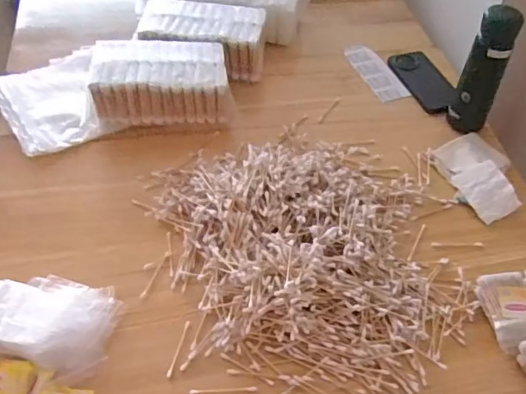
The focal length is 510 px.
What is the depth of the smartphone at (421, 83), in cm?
85.4
